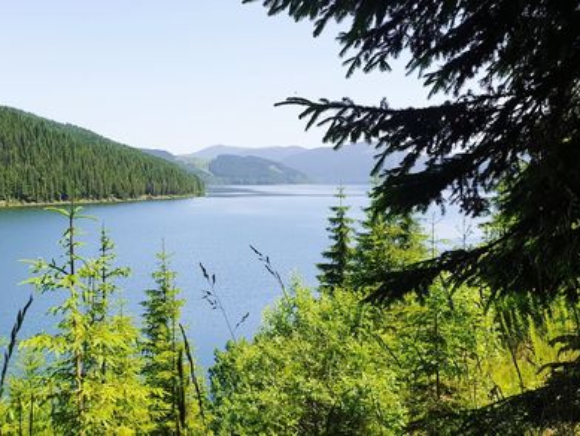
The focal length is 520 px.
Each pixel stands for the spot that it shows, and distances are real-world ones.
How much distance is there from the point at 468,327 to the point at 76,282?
6.72m

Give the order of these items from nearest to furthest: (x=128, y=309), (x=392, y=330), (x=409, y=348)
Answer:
(x=409, y=348)
(x=392, y=330)
(x=128, y=309)

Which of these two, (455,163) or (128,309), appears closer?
(455,163)

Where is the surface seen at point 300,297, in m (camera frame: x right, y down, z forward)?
(0.26, 2.10, 13.85)

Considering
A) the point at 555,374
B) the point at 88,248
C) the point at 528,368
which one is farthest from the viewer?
the point at 88,248

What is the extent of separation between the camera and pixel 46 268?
28.4 ft

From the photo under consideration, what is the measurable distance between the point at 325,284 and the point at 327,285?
66 cm

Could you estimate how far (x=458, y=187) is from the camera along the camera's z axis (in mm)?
4236

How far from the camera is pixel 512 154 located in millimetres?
3926

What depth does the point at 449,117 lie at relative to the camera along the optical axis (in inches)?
155

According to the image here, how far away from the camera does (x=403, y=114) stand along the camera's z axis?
13.1ft

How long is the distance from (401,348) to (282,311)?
6.38 meters

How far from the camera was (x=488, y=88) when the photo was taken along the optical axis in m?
3.88

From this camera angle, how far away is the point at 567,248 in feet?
10.2

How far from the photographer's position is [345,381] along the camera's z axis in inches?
325

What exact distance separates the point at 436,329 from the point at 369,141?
5.82 metres

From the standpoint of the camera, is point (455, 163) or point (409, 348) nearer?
point (455, 163)

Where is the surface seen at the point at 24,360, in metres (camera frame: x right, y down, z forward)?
(-5.99, 3.22, 11.46)

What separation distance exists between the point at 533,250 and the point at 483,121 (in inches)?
40.3

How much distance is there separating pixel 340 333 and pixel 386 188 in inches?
293

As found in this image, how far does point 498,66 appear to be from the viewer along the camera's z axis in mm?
3851

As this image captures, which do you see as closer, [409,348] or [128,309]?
[409,348]

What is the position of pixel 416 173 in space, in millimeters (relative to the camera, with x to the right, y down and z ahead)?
(944, -329, 4007)
